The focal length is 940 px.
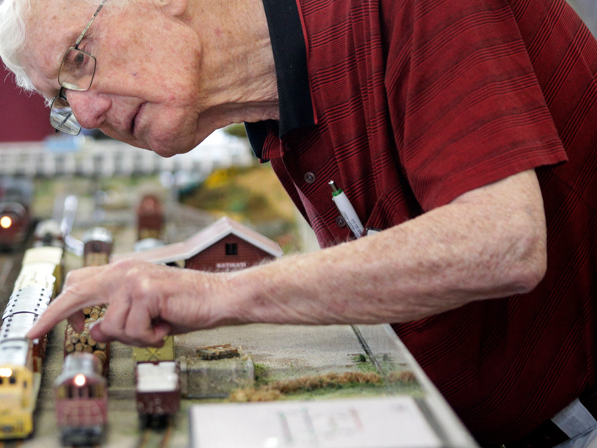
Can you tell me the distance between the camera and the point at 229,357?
6.29 feet

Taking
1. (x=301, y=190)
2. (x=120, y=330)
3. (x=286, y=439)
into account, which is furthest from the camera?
(x=301, y=190)

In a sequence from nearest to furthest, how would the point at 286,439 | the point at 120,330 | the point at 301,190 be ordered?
1. the point at 286,439
2. the point at 120,330
3. the point at 301,190

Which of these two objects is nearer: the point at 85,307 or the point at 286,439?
the point at 286,439

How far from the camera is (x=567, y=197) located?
182 centimetres

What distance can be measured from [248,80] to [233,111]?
0.09 meters

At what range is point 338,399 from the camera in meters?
1.64

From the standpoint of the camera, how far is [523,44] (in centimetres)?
169

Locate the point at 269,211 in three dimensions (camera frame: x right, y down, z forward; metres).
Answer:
(-0.11, -0.05, 3.41)

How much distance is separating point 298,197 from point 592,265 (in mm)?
635

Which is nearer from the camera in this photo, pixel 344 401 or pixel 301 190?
pixel 344 401

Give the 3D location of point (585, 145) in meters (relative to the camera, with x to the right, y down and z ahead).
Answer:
(0.53, -0.15, 1.82)

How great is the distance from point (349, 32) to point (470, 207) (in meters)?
0.47

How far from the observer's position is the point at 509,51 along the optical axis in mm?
1651

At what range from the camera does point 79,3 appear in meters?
1.81

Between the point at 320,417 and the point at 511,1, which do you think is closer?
the point at 320,417

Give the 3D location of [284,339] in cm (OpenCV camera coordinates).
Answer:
(-3, 26, 209)

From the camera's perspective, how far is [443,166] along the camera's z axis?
1592 millimetres

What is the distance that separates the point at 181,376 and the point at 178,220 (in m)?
1.61

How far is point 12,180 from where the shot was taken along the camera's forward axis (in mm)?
3488

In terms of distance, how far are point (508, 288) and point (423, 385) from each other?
0.21 metres

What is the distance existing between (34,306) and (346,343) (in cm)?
67

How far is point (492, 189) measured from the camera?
61.2 inches
